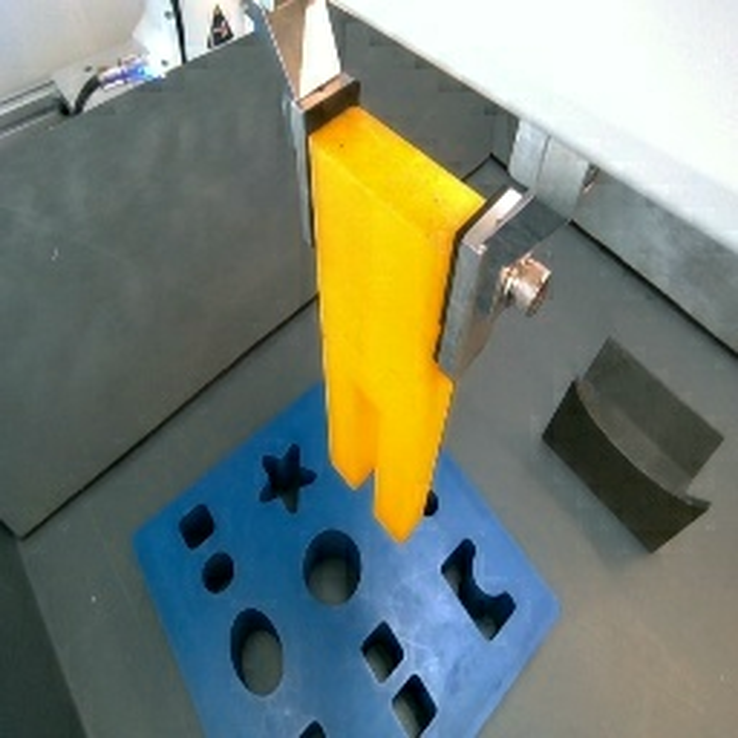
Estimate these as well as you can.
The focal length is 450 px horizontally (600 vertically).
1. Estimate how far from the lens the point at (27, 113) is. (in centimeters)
Around 66.9 centimeters
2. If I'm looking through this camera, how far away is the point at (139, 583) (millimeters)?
Around 366 millimeters
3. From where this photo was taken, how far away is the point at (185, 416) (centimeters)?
Around 43.7 centimeters
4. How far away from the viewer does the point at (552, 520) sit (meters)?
Around 0.406 meters
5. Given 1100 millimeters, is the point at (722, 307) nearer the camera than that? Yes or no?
Yes
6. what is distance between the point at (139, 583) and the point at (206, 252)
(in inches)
Around 9.1 inches
